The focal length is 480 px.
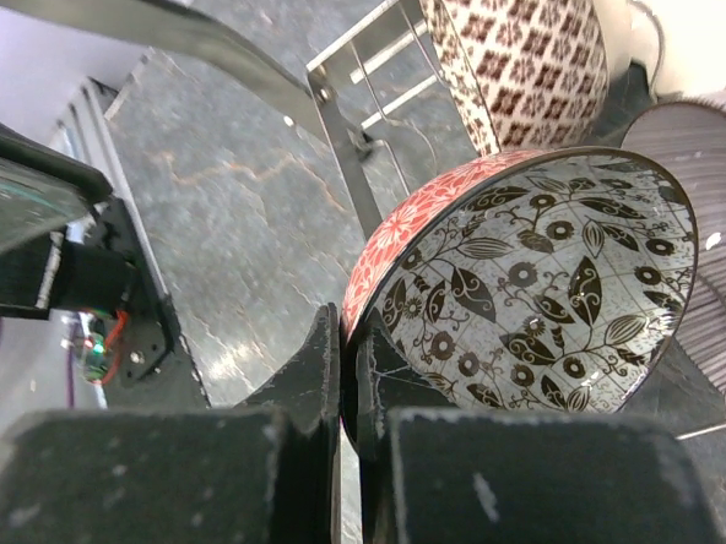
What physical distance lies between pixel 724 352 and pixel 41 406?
59.4 cm

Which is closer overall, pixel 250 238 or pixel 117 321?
pixel 250 238

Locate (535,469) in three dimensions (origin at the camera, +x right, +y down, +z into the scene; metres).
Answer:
(0.012, 0.013, 0.032)

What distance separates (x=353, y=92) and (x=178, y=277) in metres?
0.22

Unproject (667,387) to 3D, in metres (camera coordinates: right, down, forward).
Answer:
(0.141, 0.054, 0.222)

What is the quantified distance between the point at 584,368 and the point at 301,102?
8.01 inches

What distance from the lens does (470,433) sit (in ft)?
0.11

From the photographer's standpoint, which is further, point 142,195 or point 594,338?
point 142,195

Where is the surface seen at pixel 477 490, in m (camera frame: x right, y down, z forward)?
(0.007, 0.014, 0.031)

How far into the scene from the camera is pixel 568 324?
17.8cm

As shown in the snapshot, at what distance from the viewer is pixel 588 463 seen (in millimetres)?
32

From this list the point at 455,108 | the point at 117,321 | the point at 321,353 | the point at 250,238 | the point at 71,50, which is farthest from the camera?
the point at 71,50

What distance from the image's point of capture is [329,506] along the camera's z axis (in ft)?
0.20

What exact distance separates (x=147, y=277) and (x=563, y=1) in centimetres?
40.4

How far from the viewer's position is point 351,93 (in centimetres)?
35.9

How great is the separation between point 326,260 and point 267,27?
0.779 feet

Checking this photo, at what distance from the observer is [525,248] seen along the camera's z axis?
17.4cm

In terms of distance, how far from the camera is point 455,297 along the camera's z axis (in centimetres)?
17.7

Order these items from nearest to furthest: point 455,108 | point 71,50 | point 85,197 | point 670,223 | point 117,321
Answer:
1. point 670,223
2. point 85,197
3. point 455,108
4. point 117,321
5. point 71,50

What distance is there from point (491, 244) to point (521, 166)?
0.196 feet

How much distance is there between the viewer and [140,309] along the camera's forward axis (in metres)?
0.43

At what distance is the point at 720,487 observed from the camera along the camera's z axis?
0.21m

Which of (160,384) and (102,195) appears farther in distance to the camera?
(160,384)
